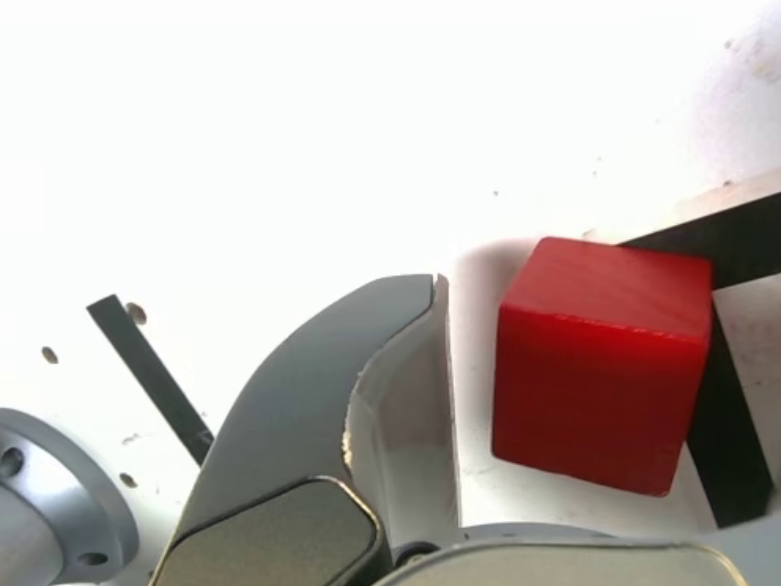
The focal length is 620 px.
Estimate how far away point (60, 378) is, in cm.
26.2
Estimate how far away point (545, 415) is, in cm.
12.5
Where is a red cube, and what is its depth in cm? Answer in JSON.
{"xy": [605, 326], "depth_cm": 11.3}
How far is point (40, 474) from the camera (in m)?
0.28
